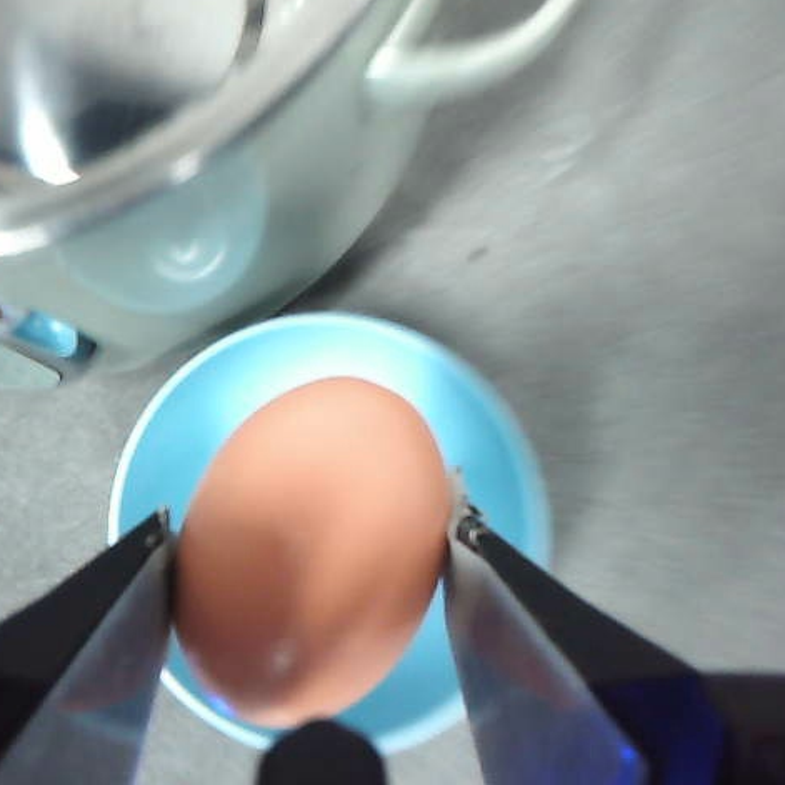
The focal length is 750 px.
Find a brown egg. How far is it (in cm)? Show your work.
Pixel: (314, 535)
Edge pixels: (238, 713), (382, 389)
Apparent size = √((382 − 238)² + (713 − 389)²) = 355 px
Physical size ≈ 5.4 cm
Distance from the camera = focal length × physical size / apparent size = 750 × 5.4 / 355 = 11.4 cm
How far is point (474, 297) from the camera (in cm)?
27.3
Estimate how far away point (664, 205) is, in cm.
27.4
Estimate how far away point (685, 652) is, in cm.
25.1
